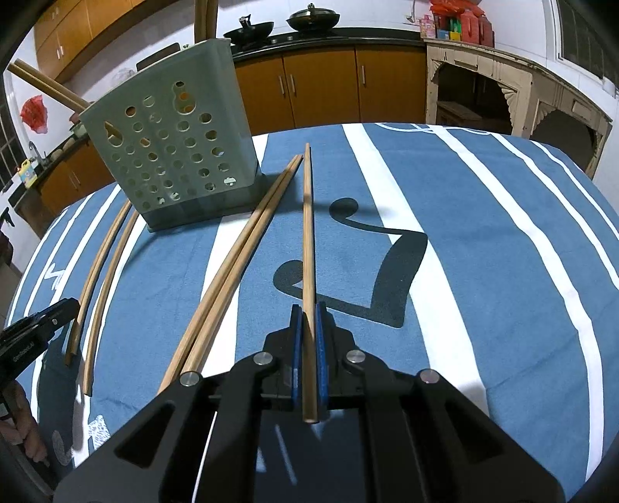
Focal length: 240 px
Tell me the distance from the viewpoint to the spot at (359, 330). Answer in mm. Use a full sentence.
The spot at (359, 330) appears at a camera distance of 123 mm.
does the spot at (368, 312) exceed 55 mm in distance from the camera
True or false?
True.
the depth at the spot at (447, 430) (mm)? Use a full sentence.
The spot at (447, 430) appears at a camera distance of 42 mm.
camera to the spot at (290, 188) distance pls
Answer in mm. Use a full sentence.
The photo places the spot at (290, 188) at a depth of 217 mm.
